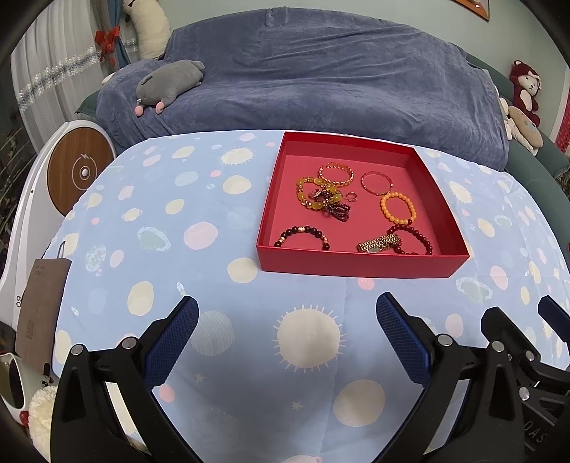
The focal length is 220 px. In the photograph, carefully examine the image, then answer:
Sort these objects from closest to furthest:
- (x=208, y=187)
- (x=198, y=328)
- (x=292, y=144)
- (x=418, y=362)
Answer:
(x=418, y=362) < (x=198, y=328) < (x=208, y=187) < (x=292, y=144)

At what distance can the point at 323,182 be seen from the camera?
1.076 ft

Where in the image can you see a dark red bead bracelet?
(414, 233)

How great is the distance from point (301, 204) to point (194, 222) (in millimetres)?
152

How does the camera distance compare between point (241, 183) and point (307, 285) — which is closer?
point (307, 285)

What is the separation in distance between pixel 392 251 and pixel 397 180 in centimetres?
16.0

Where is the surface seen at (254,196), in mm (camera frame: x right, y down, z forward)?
(-45, -52, 317)

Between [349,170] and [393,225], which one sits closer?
[393,225]

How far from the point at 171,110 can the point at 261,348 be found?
40.76 inches

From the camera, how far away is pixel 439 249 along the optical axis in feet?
0.810

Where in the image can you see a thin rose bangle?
(375,183)

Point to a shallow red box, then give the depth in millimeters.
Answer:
(355, 265), 210 millimeters

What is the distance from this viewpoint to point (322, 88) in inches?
32.57

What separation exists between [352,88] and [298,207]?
90.4cm

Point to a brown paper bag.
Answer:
[42, 306]

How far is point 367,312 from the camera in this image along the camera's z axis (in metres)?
0.204

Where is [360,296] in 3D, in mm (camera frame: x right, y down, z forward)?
(79, 68, 216)

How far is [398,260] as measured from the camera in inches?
7.74

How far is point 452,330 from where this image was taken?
0.177m

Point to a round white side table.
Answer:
[77,170]

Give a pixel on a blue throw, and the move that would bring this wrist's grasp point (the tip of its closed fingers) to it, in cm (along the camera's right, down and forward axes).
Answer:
(321, 82), offset (17.9, -77.8, 76.6)

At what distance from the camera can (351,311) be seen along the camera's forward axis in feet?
0.676

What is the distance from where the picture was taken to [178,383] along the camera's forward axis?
156 millimetres
